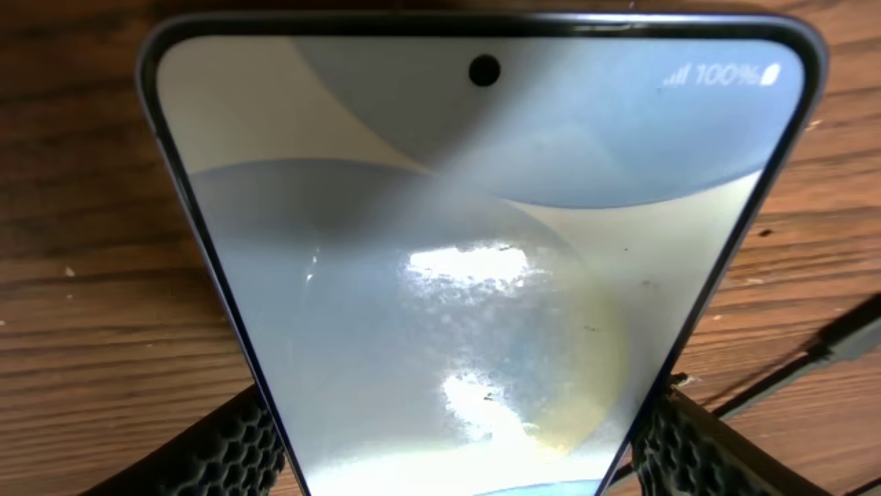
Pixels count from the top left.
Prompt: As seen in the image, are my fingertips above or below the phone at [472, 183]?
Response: Below.

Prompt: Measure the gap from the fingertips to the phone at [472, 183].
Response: Roughly 0.058 m.

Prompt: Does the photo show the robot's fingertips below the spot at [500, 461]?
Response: No.

